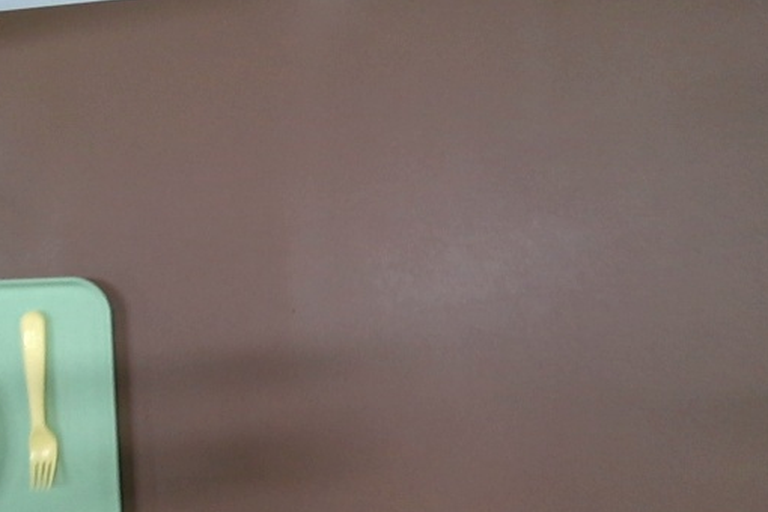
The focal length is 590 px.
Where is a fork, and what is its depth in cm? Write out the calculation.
Location: (44, 444)
Edge pixels: (34, 312), (45, 489)
Apparent size = sqrt((45 - 34)^2 + (489 - 312)^2) = 177 px
Actual size: about 16.1 cm
Distance from the camera = focal length * actual size / apparent size = 590 * 16.1 / 177 = 53.7 cm
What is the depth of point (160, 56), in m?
0.507
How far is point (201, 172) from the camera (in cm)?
50.9
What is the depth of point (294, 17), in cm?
50.0
